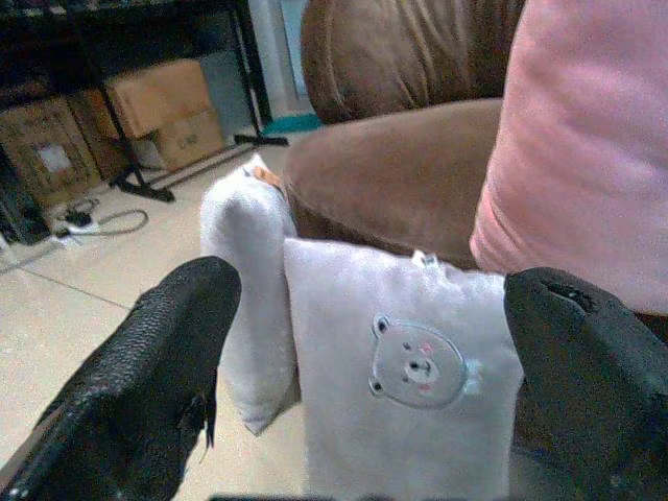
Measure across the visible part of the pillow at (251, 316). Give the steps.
Real span: about 44.9 cm
Edges: (246, 164), (256, 433)
Span in pixels = sqrt((256 - 246)^2 + (433 - 164)^2) = 269 px
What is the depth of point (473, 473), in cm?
37.4
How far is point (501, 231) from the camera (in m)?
0.359
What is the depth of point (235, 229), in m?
0.556
